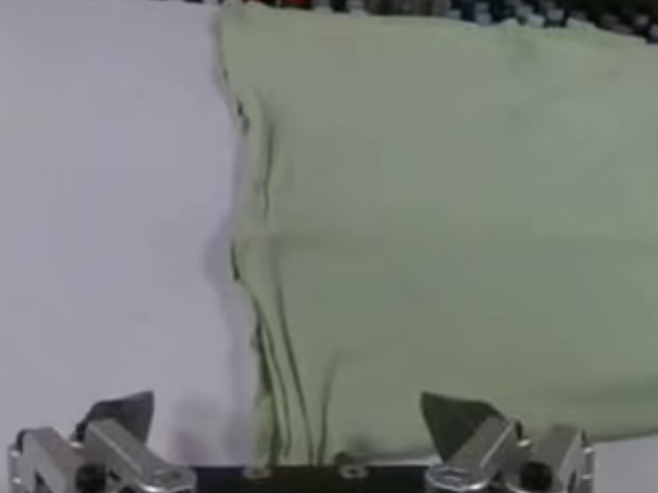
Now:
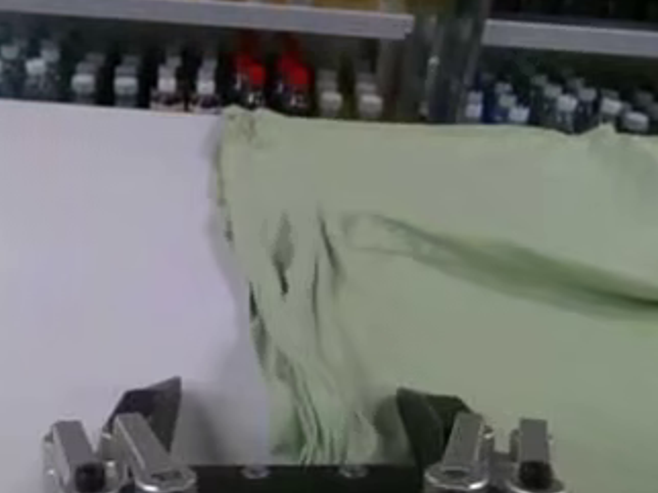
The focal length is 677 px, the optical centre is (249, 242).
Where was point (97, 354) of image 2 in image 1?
[142, 131]
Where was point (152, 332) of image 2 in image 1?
[175, 122]
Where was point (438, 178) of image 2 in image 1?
[374, 50]
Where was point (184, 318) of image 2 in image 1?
[195, 116]
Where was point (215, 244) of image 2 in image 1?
[215, 81]
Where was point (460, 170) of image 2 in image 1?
[392, 45]
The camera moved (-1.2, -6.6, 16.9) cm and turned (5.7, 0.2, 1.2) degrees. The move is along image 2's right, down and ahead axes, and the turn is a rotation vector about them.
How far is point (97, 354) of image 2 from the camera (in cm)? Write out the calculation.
In image 1: (142, 131)
Lens distortion: small
With the camera's turn undone = (142, 131) rotated by (-5.7, -0.2, -1.2) degrees = (139, 201)
Parallax in y = 201 − 354 = -153 px
Pixels from centre = 201 − 242 = -41 px
Depth = (focal length × move down − pixels from centre × move ahead) ÷ parallax = (677 × (-6.6) − (-41) × 16.9) ÷ (-153) = (-4468.2 − (-692.9)) ÷ (-153) = -3775.3 ÷ (-153) = 24.7 cm
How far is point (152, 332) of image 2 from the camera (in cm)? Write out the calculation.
In image 1: (175, 122)
Lens distortion: small
With the camera's turn undone = (175, 122) rotated by (-5.7, -0.2, -1.2) degrees = (172, 192)
Parallax in y = 192 − 332 = -140 px
Pixels from centre = 192 − 242 = -50 px
Depth = (focal length × move down − pixels from centre × move ahead) ÷ parallax = (677 × (-6.6) − (-50) × 16.9) ÷ (-140) = (-4468.2 − (-845)) ÷ (-140) = -3623.2 ÷ (-140) = 25.9 cm
